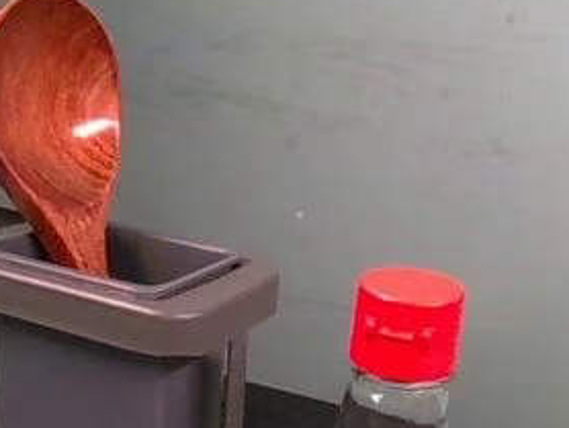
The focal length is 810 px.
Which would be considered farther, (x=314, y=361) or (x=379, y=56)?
(x=314, y=361)

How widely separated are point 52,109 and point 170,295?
0.088 m

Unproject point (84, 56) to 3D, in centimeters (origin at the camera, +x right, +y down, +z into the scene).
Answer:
(-6.4, -5.0, 27.4)

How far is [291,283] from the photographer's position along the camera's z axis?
85.4 cm

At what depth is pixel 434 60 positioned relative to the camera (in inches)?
29.60

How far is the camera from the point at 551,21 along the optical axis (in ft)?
2.316

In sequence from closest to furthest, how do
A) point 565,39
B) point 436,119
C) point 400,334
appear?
point 400,334
point 565,39
point 436,119

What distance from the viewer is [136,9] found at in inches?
33.81

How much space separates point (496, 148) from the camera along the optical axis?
745 mm

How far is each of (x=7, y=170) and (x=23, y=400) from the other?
0.068 meters

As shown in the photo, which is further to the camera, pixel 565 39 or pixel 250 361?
pixel 250 361

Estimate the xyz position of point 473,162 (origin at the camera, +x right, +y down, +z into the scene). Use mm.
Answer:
(179, -47, 756)

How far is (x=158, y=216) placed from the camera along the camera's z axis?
2.952ft

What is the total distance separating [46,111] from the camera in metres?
0.265

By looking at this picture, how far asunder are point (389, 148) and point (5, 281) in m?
0.597

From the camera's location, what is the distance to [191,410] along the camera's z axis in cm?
22.6

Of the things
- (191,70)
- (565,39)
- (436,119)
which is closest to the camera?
(565,39)

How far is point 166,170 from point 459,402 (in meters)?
0.395

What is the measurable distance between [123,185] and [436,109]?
35.7cm

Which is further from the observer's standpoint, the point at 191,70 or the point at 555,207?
the point at 191,70

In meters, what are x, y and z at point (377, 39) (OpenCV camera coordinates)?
(0.088, -0.161, 0.769)

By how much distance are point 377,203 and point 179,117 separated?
22.9cm

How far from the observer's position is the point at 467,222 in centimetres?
76.9
